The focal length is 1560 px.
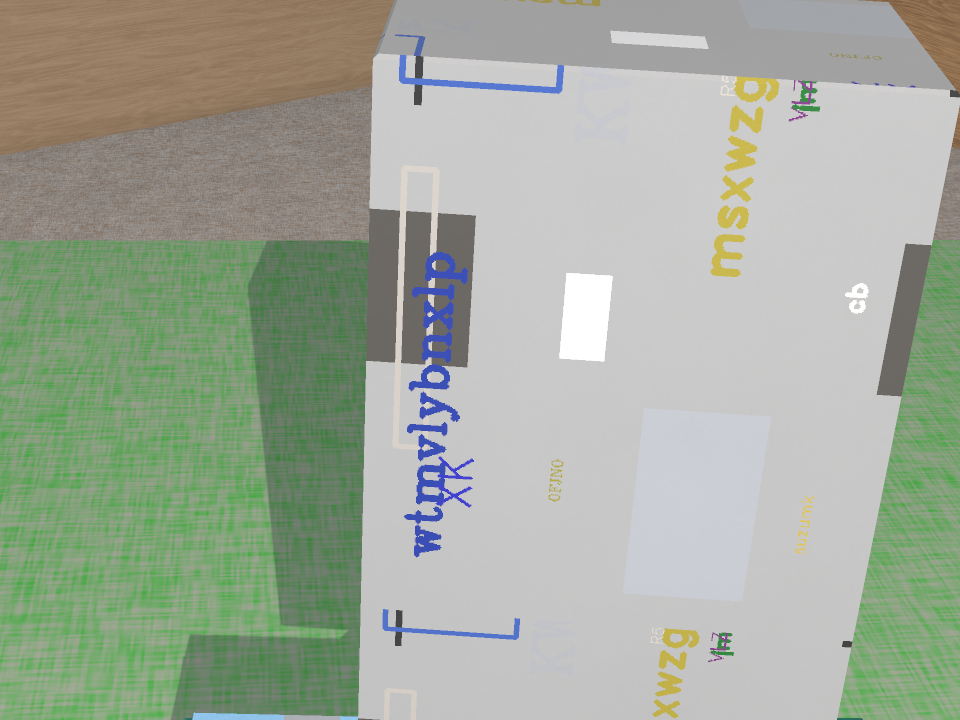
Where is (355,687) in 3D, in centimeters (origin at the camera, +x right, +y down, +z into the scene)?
(-5.1, 13.4, 63.8)

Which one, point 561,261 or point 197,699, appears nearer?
point 561,261

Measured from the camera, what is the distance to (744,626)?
31.4 cm

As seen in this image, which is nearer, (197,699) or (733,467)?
(733,467)

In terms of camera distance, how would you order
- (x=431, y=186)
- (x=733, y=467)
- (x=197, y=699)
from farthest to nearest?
(x=197, y=699)
(x=733, y=467)
(x=431, y=186)

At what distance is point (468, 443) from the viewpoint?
298mm

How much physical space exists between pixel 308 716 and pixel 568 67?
25.1cm

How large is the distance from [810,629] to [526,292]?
0.094 metres

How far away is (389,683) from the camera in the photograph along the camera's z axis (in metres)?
0.324

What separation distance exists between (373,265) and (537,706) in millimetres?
104

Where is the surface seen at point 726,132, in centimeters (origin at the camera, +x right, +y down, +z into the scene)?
(4.2, -3.9, 26.7)

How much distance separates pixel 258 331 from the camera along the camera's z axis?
92.4cm

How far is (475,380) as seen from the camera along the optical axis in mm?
291

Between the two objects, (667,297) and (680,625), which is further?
(680,625)

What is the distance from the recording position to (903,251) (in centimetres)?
27.6

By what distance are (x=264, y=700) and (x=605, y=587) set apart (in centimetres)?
34.8

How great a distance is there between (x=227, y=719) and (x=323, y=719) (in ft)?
0.090

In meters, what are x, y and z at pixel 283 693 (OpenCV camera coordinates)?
(-0.080, 0.135, 0.632)

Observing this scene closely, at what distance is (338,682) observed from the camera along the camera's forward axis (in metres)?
0.640

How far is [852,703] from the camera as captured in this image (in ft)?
2.118

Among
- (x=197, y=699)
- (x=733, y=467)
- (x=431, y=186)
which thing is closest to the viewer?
(x=431, y=186)

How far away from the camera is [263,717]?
45.1 centimetres

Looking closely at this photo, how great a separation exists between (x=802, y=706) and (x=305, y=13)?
375.0cm
